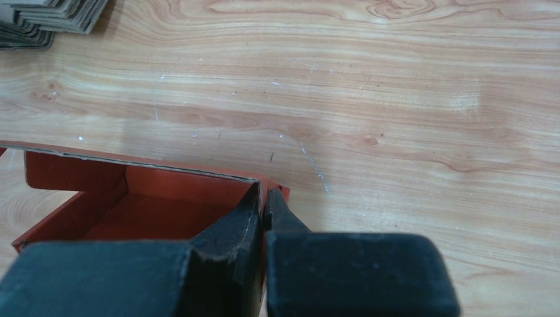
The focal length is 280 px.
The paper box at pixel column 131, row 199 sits 0.21 meters from the camera.
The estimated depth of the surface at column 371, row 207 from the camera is 0.19 meters.
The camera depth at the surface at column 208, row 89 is 0.22 meters.
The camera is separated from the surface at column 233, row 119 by 0.22 meters.
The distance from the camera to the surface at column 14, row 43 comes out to 0.23 meters.
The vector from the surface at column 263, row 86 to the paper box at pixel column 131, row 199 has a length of 0.13 meters.
